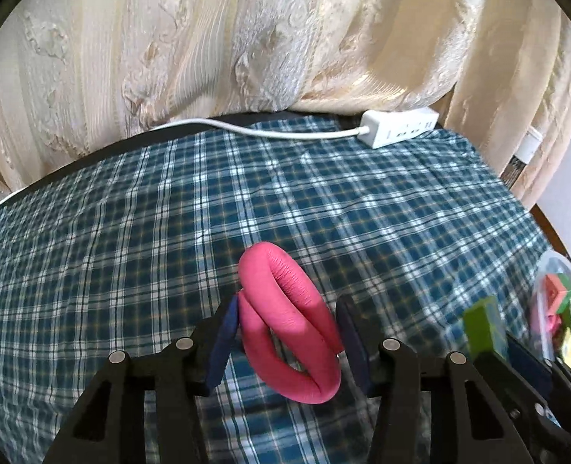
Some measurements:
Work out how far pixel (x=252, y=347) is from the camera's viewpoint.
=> Around 10.2 cm.
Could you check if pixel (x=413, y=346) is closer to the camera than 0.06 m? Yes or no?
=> no
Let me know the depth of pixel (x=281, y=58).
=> About 21.2 cm from the camera.
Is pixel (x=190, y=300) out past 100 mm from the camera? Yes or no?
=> yes
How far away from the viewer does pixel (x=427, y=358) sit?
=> 6.7 cm.
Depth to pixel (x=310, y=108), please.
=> It's roughly 29.7 cm from the lens.
